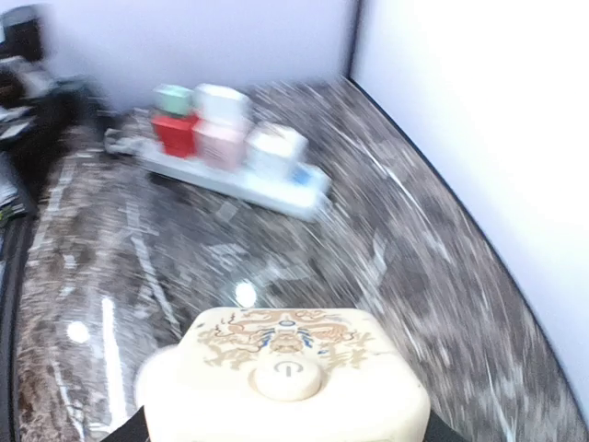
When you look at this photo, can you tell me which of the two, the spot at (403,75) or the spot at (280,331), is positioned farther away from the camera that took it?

spot at (403,75)

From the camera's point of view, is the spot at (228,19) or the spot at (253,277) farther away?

spot at (228,19)

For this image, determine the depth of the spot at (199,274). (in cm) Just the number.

38.6

